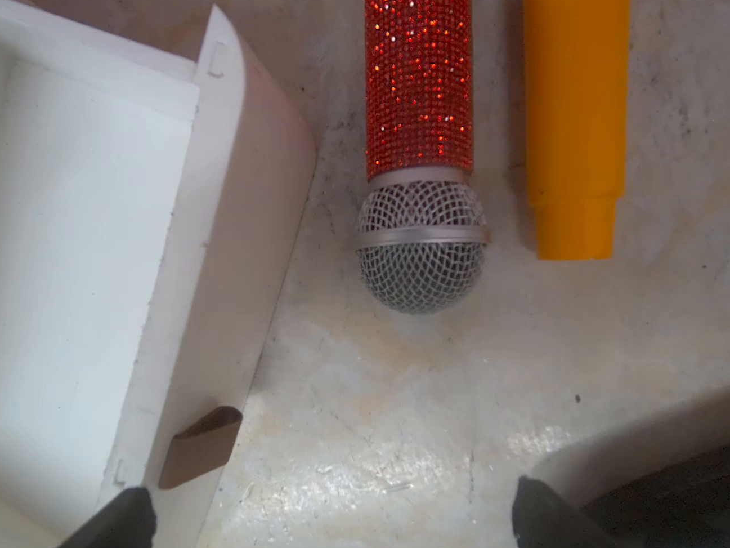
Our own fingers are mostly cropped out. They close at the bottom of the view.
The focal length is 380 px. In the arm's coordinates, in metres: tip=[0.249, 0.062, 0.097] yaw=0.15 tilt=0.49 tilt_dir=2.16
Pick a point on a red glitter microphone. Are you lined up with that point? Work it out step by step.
Red glitter microphone: pixel (421, 87)
Where the gripper would land: (373, 410)
Offset right in the picture ≈ 0.020 m
Offset up in the picture ≈ 0.121 m
Picture right, in the arm's axes = (cos(yaw), sin(yaw)) = (cos(0.15), sin(0.15)) = (0.989, 0.149)
Picture up, in the arm's axes = (-sin(yaw), cos(yaw)) = (-0.149, 0.989)
Move = offset right * picture right + offset up * picture up = 0.020 * (0.989, 0.149) + 0.121 * (-0.149, 0.989) = (0.002, 0.123) m
Goal = tip + move = (0.249, 0.062) + (0.002, 0.123) = (0.251, 0.185) m
Length of the move = sqrt(0.002^2 + 0.123^2) = 0.123 m
Lined up (within 0.02 m)? 0.123 >= 0.02, so no
